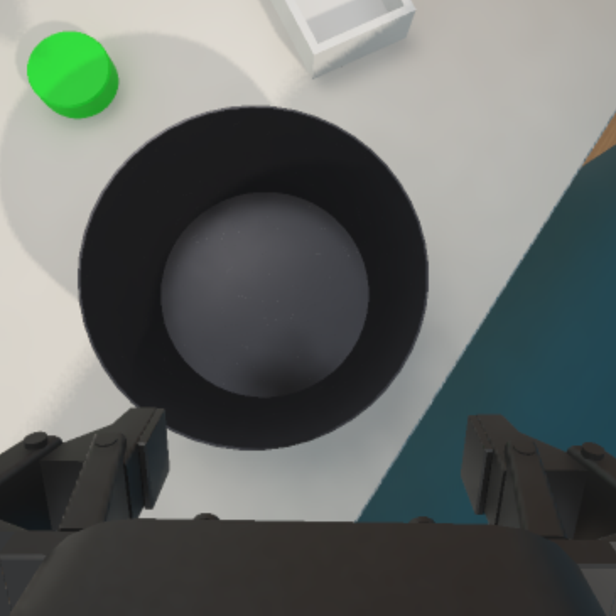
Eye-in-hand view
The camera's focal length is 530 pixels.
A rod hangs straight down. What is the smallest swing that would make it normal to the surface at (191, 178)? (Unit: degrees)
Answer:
77 degrees.
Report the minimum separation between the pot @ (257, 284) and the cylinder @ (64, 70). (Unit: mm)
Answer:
102mm.
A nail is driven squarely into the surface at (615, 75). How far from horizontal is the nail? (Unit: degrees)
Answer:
90 degrees.
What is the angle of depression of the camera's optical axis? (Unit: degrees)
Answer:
85 degrees.
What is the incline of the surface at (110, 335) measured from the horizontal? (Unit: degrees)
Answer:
86 degrees.
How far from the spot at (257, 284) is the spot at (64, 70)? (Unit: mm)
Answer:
216mm.
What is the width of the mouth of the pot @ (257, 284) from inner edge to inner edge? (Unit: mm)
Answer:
198mm.
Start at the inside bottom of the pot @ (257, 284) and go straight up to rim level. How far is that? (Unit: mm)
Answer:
104mm.
